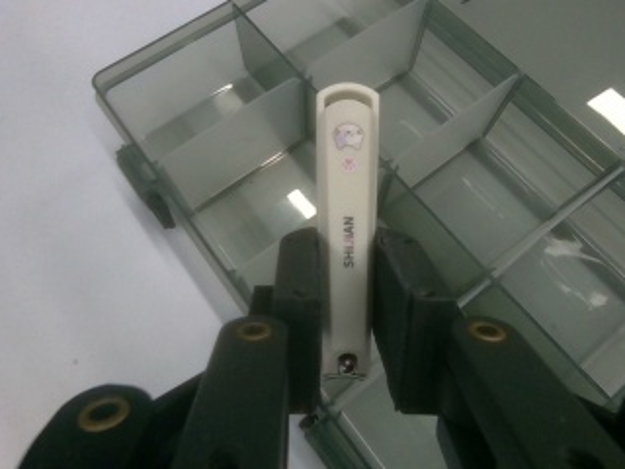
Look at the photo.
Query: In this picture, how far from the camera is the point at 471,239? Answer in inches. Answer in JSON.
Result: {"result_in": 7.0}
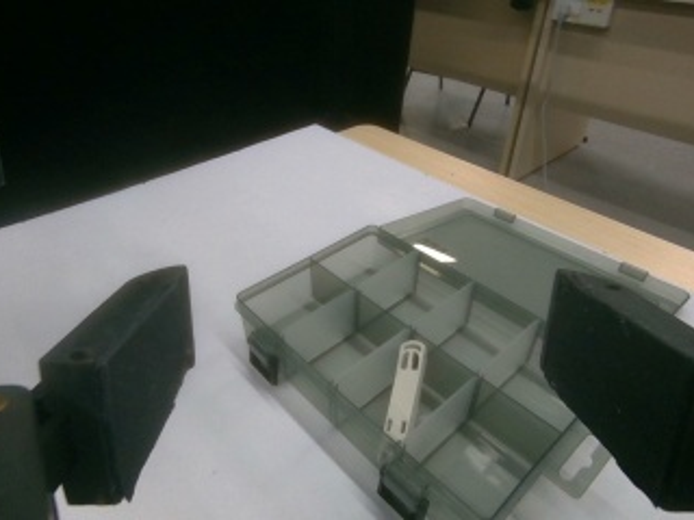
Query: In this picture, how far from the camera is the point at 506,261? Answer in inches. Answer in JSON.
Result: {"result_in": 15.8}
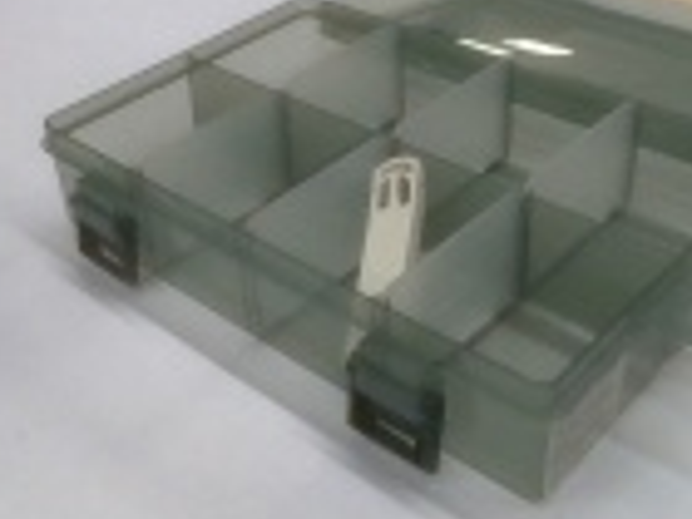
Query: In this picture, how far from the camera is the point at 501,289? Answer in inches. Answer in JSON.
Result: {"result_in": 12.4}
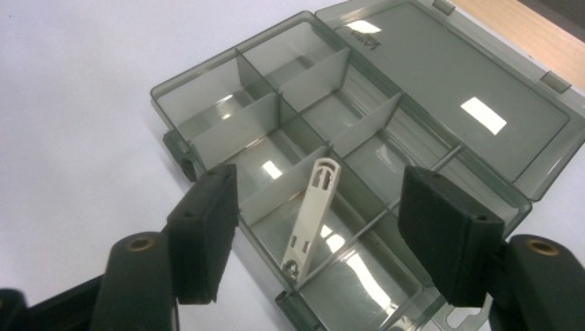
Query: In this picture, how far from the camera is the point at 184,184? Answer in inches. Answer in JSON.
Result: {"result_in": 7.9}
